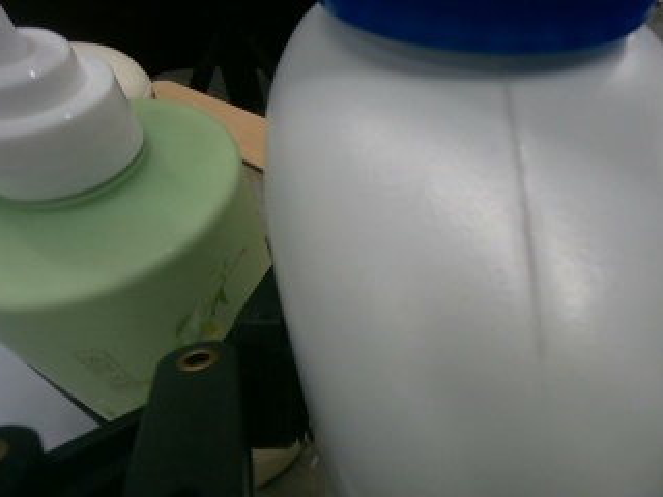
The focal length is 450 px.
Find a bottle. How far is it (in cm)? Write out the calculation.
Position in the image: (114, 255)
Edge pixels: (2, 340), (132, 103)
Size in pixels = √((132 - 2)² + (340 - 103)²) = 270 px
Physical size ≈ 6.4 cm
Distance = focal length · physical size / size in pixels = 450 · 6.4 / 270 = 10.7 cm
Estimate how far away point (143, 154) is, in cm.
11.7
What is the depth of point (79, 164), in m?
0.100
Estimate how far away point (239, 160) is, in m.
0.126
